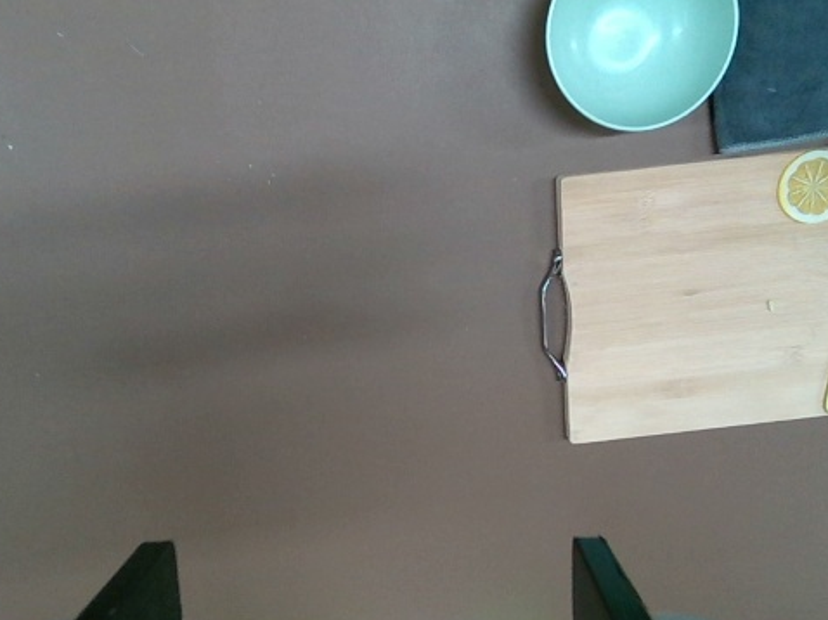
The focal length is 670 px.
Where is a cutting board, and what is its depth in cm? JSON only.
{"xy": [707, 298], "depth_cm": 55.9}
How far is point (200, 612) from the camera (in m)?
0.649
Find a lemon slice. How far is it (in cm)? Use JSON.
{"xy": [816, 182], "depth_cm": 53.0}
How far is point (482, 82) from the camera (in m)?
0.510
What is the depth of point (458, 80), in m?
0.509
